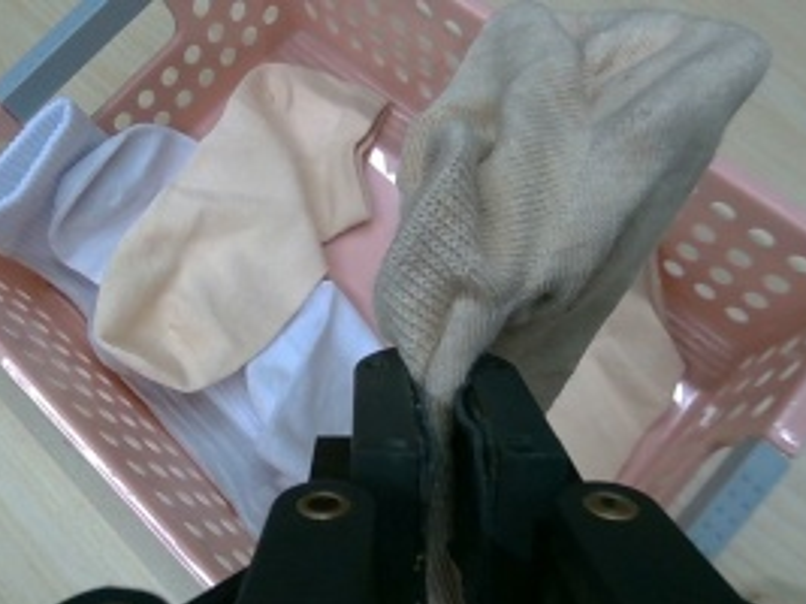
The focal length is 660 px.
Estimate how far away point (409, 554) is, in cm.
7.8
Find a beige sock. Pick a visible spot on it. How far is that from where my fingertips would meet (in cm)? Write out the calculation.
Where the fingertips would meet: pixel (425, 400), depth ≈ 11.2 cm
Beige sock: pixel (215, 270), depth ≈ 28.8 cm
Forward = object depth - fingertip depth = 28.8 - 11.2 = 17.6 cm
Right of the fingertips ≈ -7.8 cm
Down from the fingertips ≈ -4.7 cm
Distance = sqrt(forward^2 + right^2 + down^2) = sqrt(17.6^2 + (-7.8)^2 + (-4.7)^2) = 19.8 cm
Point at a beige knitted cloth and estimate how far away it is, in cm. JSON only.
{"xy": [562, 143], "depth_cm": 9.1}
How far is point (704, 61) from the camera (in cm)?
9.6
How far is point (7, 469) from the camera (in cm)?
30.1
